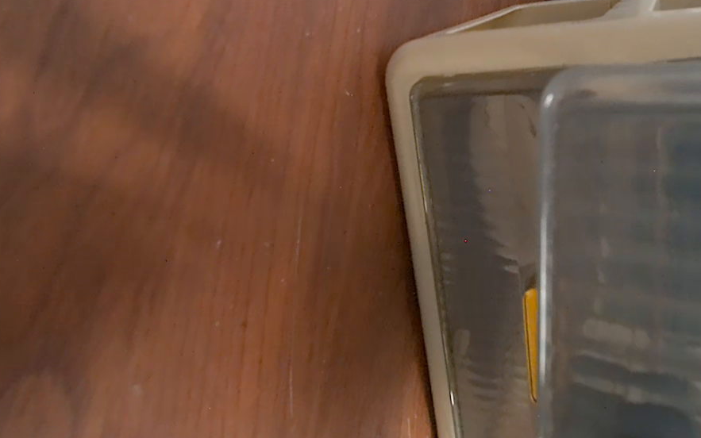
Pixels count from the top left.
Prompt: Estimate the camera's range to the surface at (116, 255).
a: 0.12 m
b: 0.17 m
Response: a

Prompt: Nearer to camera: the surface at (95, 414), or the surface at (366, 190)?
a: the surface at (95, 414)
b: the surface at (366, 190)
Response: a

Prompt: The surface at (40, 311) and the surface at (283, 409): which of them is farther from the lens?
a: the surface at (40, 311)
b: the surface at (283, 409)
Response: b

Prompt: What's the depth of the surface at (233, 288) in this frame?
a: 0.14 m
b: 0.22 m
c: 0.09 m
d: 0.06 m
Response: a

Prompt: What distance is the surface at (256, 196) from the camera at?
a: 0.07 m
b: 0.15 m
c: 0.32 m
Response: b

